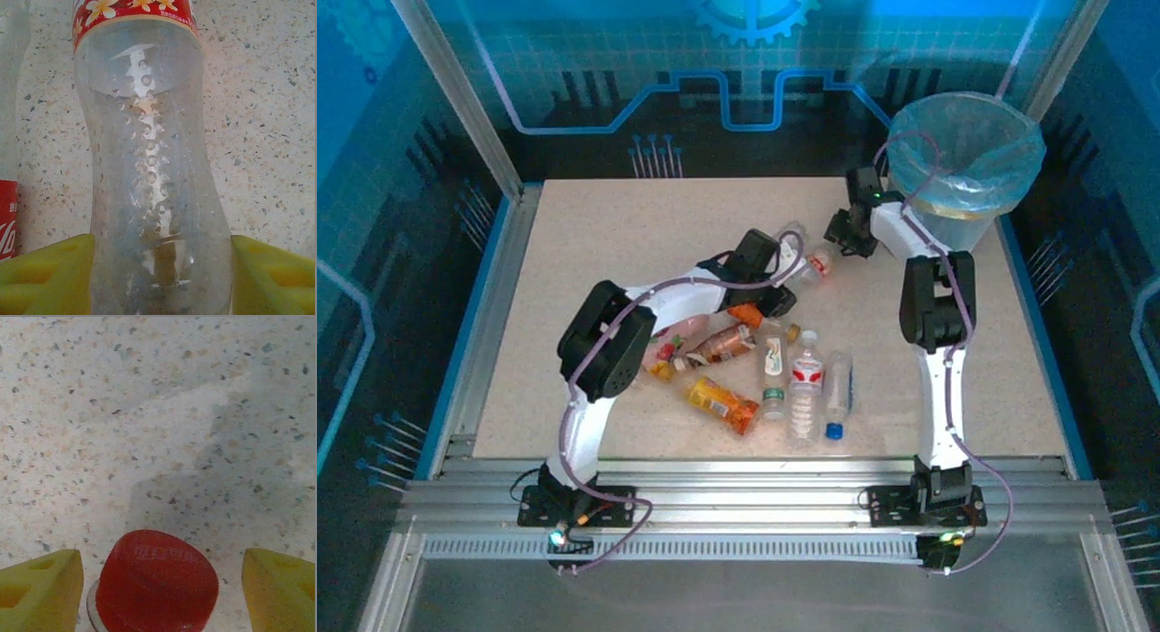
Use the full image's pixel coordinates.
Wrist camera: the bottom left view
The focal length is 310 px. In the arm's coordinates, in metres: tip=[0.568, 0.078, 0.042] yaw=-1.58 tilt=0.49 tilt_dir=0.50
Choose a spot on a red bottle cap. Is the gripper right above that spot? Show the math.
Red bottle cap: at (156, 580)
Where the gripper would land: (162, 563)
Error right in the image ~ -0.001 m
Error up in the image ~ -0.003 m
Image right, in the arm's axes = (cos(yaw), sin(yaw)) = (cos(-1.58), sin(-1.58)) = (-0.009, -1.000)
Image up, in the arm's axes = (-sin(yaw), cos(yaw)) = (1.000, -0.009)
Move = error right * image right + error up * image up = -0.001 * (-0.009, -1.000) + (-0.003) * (1.000, -0.009) = (-0.003, 0.001) m
Target = tip + move = (0.568, 0.078) + (-0.003, 0.001) = (0.565, 0.079) m
Length of the move = sqrt((-0.003)**2 + 0.001**2) = 0.003 m
Lined up (within 0.02 m)? 0.003 < 0.02, so yes
